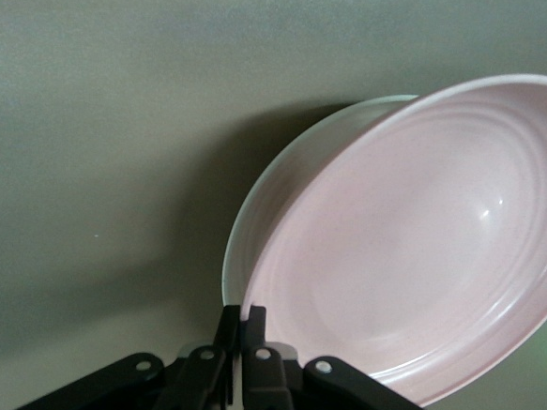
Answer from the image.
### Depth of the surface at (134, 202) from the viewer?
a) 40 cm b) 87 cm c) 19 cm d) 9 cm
c

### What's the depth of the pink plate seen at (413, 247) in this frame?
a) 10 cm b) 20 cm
b

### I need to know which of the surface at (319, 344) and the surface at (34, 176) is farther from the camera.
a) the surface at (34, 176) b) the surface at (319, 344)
b

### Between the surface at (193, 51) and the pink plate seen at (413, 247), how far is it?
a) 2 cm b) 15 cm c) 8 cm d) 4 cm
b

